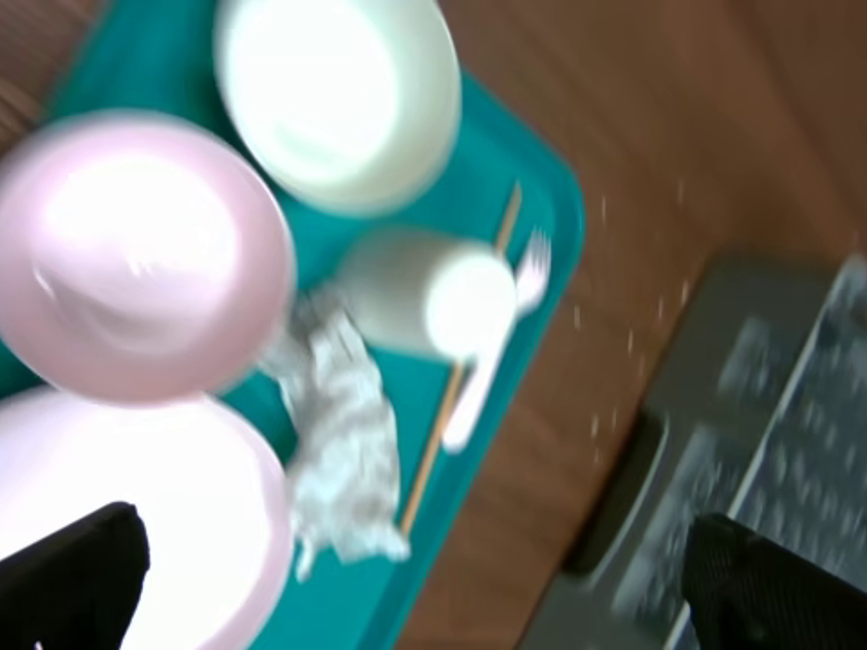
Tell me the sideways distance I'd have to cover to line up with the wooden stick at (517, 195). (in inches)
2.6 inches to the right
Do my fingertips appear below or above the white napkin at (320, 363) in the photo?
Below
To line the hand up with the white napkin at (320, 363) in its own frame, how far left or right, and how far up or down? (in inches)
2.0 inches to the left; 3.1 inches down
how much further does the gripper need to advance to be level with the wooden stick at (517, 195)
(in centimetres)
31.7 centimetres
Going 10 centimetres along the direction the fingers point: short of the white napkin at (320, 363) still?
Yes
